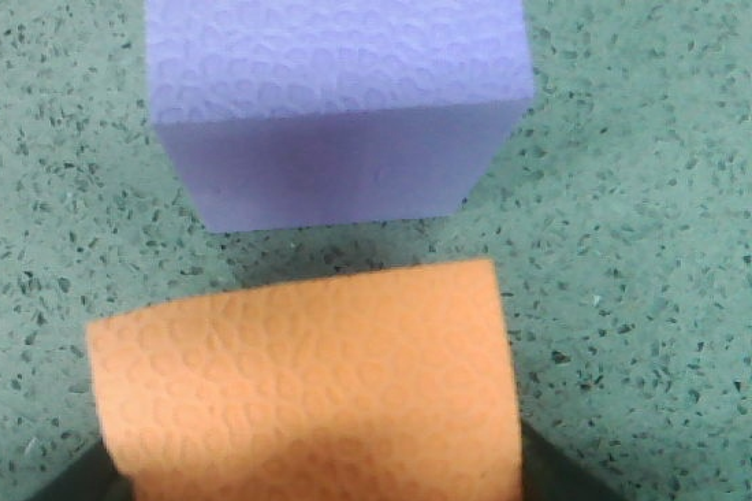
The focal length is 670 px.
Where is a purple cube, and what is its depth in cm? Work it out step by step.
Position in the image: (316, 112)
Edge pixels: (151, 115), (521, 115)
Apparent span = 521 - 151 = 370 px
Actual span ~ 5.9 cm
Distance = focal length * actual span / apparent span = 670 * 5.9 / 370 = 10.7 cm
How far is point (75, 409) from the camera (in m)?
0.153
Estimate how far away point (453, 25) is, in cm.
10.6
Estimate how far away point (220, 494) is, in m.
0.090
